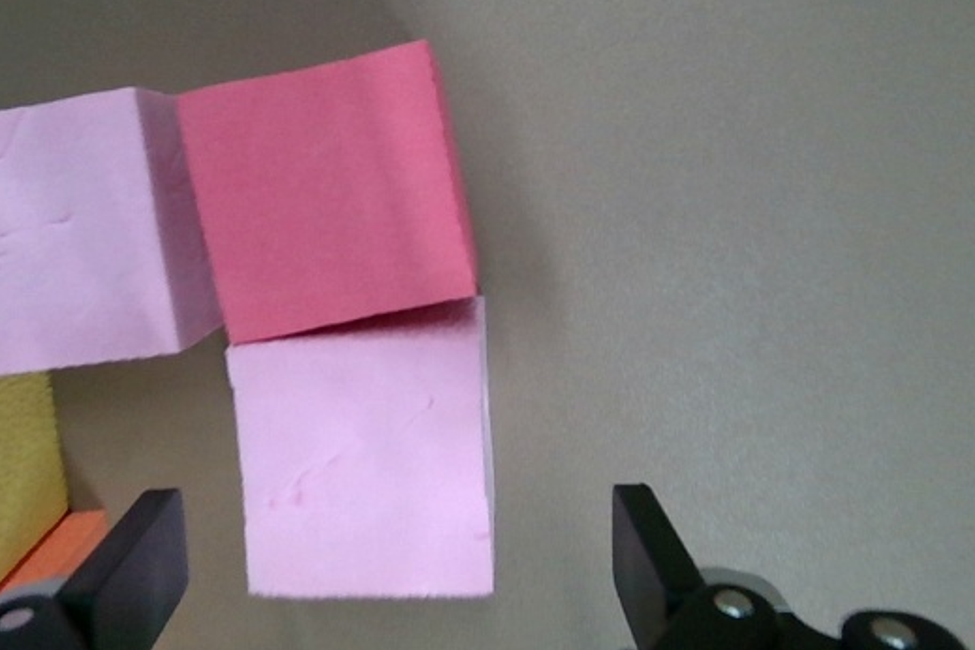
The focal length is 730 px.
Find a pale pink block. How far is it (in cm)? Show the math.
Pixel: (57, 224)
Opposite edges: (32, 105), (86, 363)
Span in the image = √((86 − 32)² + (363 − 105)²) = 264 px
Physical span ≈ 5.9 cm
Distance = focal length × physical span / span in the image = 730 × 5.9 / 264 = 16.3 cm
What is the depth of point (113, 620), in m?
0.12
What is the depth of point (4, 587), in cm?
19.4
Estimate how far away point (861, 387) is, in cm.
21.9
